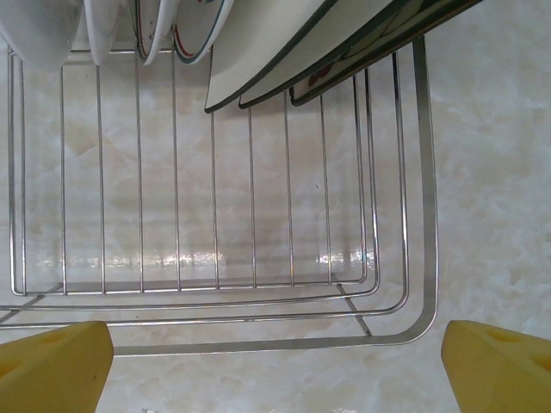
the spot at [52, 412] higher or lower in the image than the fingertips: lower
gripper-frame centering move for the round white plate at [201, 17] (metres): left by 0.047, up by 0.090
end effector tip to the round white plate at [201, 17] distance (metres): 0.206
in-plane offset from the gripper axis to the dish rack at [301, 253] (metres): right by 0.023, down by 0.090
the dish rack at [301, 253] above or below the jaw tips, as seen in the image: above
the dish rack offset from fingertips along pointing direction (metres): 0.181
